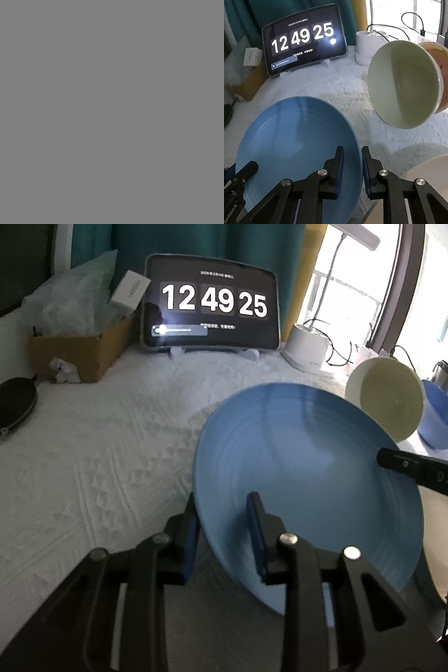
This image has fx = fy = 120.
[request] Camera-to-pale green bowl @ (402, 83) range, in centimeters? Round it.
[reply] about 18 centimetres
[request] What's the depth to the spot at (424, 127), in centimeters? Round it.
[reply] about 15 centimetres
[request] Find the depth of the tablet clock @ (304, 40). I need it in centimeters. Round it.
[reply] about 29 centimetres
[request] If I drew a straight line from the pale green bowl @ (402, 83) to the tablet clock @ (304, 40), how long would it be, in centimeters? Round it.
[reply] about 28 centimetres
[request] How far back from the lens is the white charger block @ (365, 46), in centimeters? Round it.
[reply] about 28 centimetres
[request] I want to know how far the spot at (371, 220) is from the camera. I need it in centimeters. Round it.
[reply] about 7 centimetres
[request] What is the distance between the camera and the spot at (277, 142), in centimeters? Round it.
[reply] about 18 centimetres
[request] Give me the range from the camera to the spot at (259, 107). I need it in centimeters. Round it.
[reply] about 27 centimetres
